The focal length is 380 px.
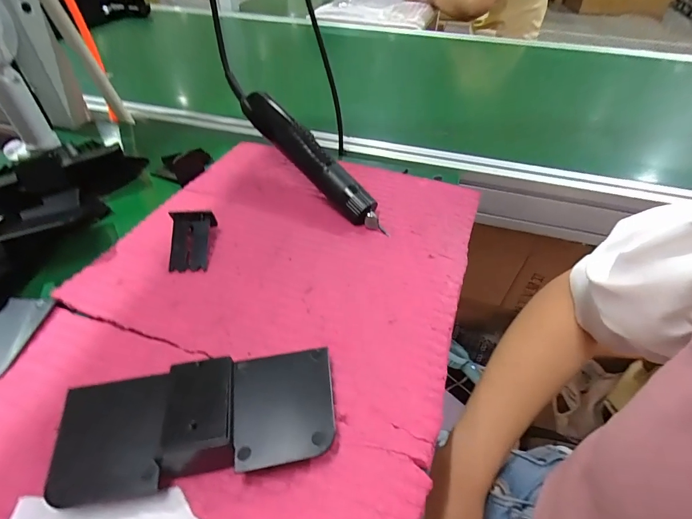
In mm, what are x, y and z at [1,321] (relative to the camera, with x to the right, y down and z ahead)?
(-263, 47, 288)

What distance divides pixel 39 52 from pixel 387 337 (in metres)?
0.562

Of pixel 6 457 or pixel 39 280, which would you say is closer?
pixel 6 457

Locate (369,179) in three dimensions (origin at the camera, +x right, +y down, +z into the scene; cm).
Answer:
(2.8, -9.5, 44.8)

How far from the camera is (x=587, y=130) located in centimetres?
122.8

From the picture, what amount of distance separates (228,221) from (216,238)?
0.090 feet

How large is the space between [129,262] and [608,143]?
1479 millimetres

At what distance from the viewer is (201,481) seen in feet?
0.725

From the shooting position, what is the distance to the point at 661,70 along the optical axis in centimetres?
109.2

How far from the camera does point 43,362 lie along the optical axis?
27.1 centimetres

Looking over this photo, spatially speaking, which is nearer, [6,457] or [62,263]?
[6,457]

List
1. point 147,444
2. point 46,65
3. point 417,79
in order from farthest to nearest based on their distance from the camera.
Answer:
point 417,79
point 46,65
point 147,444

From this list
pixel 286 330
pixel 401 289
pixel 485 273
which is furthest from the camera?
pixel 485 273

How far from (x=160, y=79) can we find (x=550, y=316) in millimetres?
1334

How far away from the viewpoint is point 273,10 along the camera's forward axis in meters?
1.214

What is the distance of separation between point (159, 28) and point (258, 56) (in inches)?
11.52

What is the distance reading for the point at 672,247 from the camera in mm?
235

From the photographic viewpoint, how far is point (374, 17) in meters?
1.003

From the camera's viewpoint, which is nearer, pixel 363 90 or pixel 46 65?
pixel 46 65

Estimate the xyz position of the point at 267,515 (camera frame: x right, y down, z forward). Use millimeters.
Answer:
(-44, 142, 209)

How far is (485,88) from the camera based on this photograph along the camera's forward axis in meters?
1.066

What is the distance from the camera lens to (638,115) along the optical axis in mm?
1204

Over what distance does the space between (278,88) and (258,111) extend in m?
1.074
